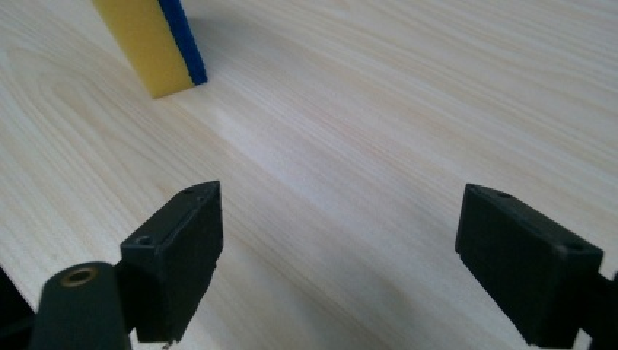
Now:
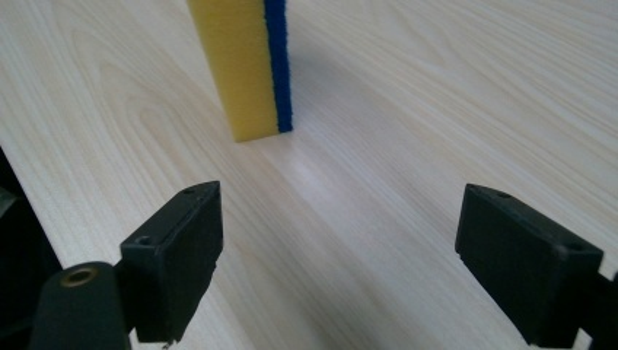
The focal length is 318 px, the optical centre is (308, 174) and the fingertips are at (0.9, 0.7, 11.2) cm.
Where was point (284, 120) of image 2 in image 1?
[197, 72]
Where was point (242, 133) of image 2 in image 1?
[158, 90]
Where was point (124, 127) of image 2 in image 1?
[38, 102]
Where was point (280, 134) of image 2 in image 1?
[196, 86]
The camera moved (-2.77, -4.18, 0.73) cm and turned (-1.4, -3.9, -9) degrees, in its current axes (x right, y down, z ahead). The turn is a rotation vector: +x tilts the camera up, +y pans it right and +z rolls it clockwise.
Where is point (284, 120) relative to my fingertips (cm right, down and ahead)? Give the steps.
Same point in image 1: (197, 72)
Lens distortion: small
With the camera's turn undone = (197, 72) rotated by (1.4, 3.9, 9) degrees = (237, 51)
Parallax in y = 51 − 120 = -69 px
Pixels from centre = 51 − 174 = -123 px
Depth = (focal length × move down − pixels from centre × move ahead) ÷ parallax = (318 × (-4.18) − (-123) × 0.73) ÷ (-69) = (-1329.24 − (-89.79)) ÷ (-69) = -1239.45 ÷ (-69) = 18.0 cm
Right of the camera = (x − centre x) × depth ÷ focal length = (284 − 308) × 18.0 ÷ 318 = -1.4 cm
Down from the camera = (y − centre y) × depth ÷ focal length = (120 − 174) × 18.0 ÷ 318 = -3.1 cm
Offset = (right, down, depth) − fingertips = (-1.4, -3.1, 18.0) − (0.9, 0.7, 11.2) = (-2.3, -3.8, 6.8) cm
If I closed now, would that point be between the fingertips? no
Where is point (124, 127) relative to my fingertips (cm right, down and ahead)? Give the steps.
Same point in image 1: (38, 102)
Lens distortion: small
With the camera's turn undone = (38, 102) rotated by (1.4, 3.9, 9) degrees = (86, 60)
Parallax in y = 60 − 127 = -67 px
Pixels from centre = 60 − 174 = -114 px
Depth = (focal length × move down − pixels from centre × move ahead) ÷ parallax = (318 × (-4.18) − (-114) × 0.73) ÷ (-67) = (-1329.24 − (-83.22)) ÷ (-67) = -1246.02 ÷ (-67) = 18.6 cm
Right of the camera = (x − centre x) × depth ÷ focal length = (124 − 308) × 18.6 ÷ 318 = -10.8 cm
Down from the camera = (y − centre y) × depth ÷ focal length = (127 − 174) × 18.6 ÷ 318 = -2.7 cm
Offset = (right, down, depth) − fingertips = (-10.8, -2.7, 18.6) − (0.9, 0.7, 11.2) = (-11.7, -3.4, 7.4) cm
If I closed now, would that point be between the fingertips? no
